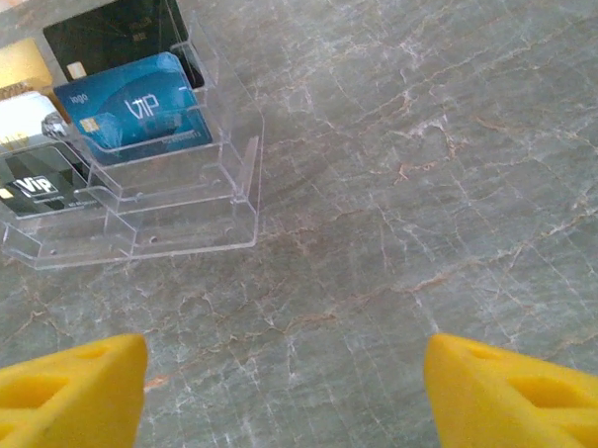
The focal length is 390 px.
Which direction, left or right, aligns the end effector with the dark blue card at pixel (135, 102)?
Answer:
left
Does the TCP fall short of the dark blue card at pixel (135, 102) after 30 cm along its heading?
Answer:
no
